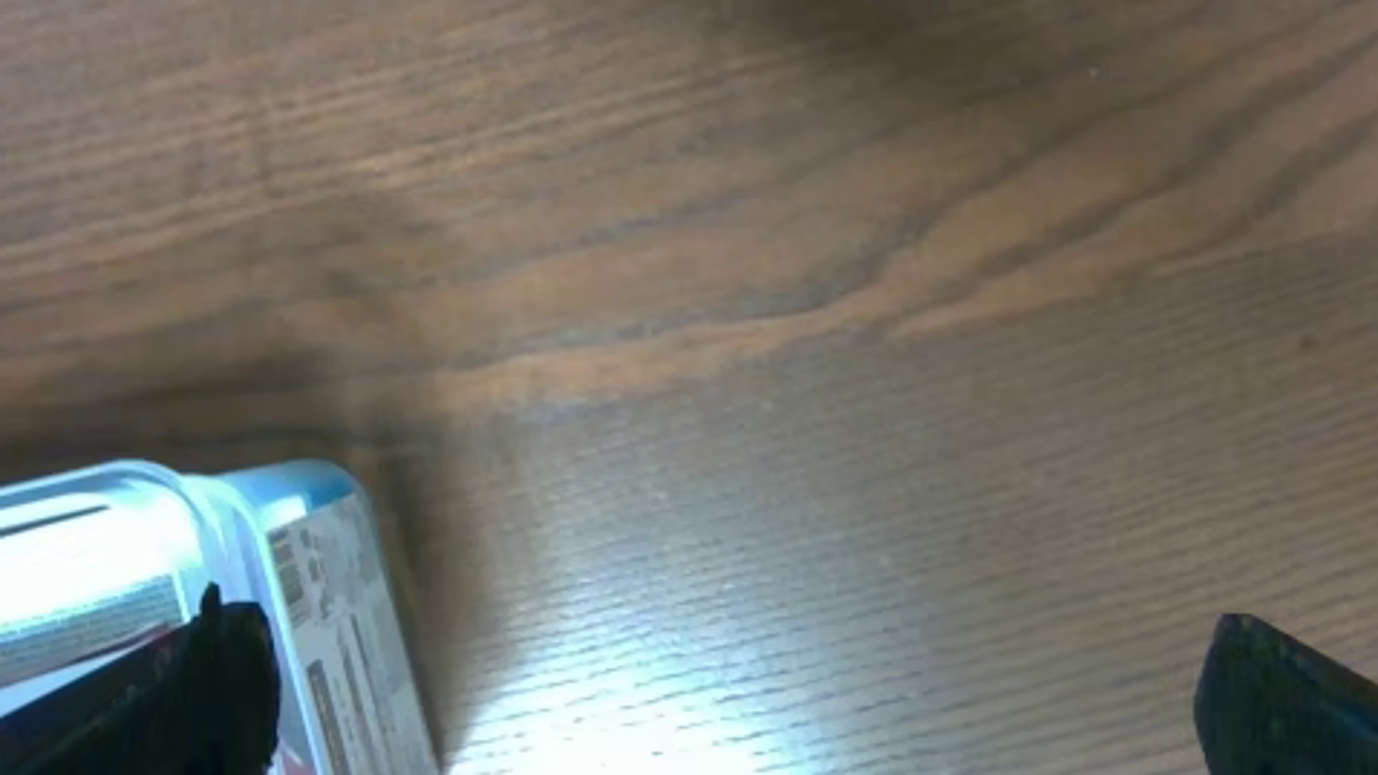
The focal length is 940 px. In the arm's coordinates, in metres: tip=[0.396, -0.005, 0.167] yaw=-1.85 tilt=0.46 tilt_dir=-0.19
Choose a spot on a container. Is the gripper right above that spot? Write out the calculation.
Container: at (4, 580)
Where the gripper would land: (764, 486)
Offset right in the image: about -0.178 m
Offset up in the image: about -0.017 m
Image right, in the arm's axes = (cos(yaw), sin(yaw)) = (cos(-1.85), sin(-1.85)) = (-0.276, -0.961)
Image up, in the arm's axes = (-sin(yaw), cos(yaw)) = (0.961, -0.276)
Move = offset right * image right + offset up * image up = -0.178 * (-0.276, -0.961) + (-0.017) * (0.961, -0.276) = (0.033, 0.176) m
New position = tip + move = (0.396, -0.005) + (0.033, 0.176) = (0.429, 0.171) m
Length of the move = sqrt(0.033^2 + 0.176^2) = 0.179 m
Lined up (within 0.02 m)? 0.179 >= 0.02, so no
